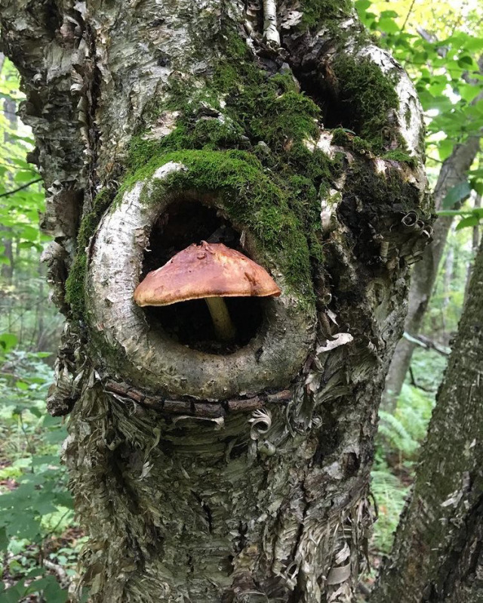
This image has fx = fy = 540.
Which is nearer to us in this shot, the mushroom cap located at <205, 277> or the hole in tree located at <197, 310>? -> Looks like the mushroom cap.
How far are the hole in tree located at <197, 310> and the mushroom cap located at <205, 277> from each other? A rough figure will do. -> Looks like 6 cm.
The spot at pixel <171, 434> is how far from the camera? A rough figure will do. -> Depth: 34 cm.
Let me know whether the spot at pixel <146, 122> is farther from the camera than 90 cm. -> No
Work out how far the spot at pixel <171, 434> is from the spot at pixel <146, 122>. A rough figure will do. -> Close to 21 cm.
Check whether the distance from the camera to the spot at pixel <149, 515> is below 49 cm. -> Yes
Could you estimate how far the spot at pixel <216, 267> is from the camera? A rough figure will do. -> It's 33 cm away.
